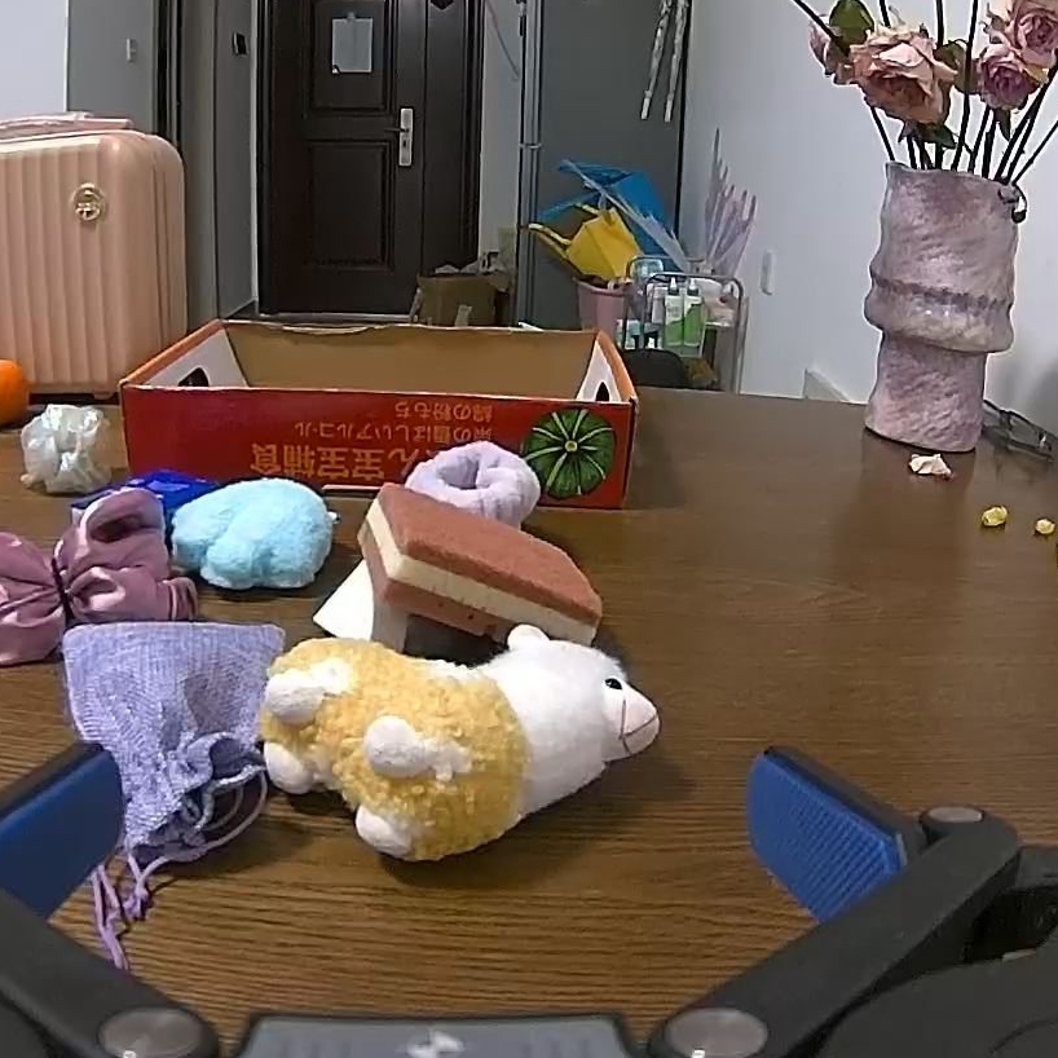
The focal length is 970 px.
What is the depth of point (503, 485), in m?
0.490
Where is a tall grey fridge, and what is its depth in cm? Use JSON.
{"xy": [582, 44], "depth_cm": 294.6}
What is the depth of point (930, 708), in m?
0.393
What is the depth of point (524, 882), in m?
0.299
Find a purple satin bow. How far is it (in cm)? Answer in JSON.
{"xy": [109, 571], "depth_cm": 42.1}
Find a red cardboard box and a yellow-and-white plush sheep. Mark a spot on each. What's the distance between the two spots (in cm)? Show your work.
Red cardboard box: pixel (323, 406), depth ≈ 58.7 cm
Yellow-and-white plush sheep: pixel (439, 752), depth ≈ 28.2 cm
Difference in the image plane ≈ 15.7 cm
Depth difference = 58.7 - 28.2 = 30.5 cm
Total distance = sqrt(difference in the image plane^2 + depth difference^2) = sqrt(15.7^2 + 30.5^2) = 34.3 cm
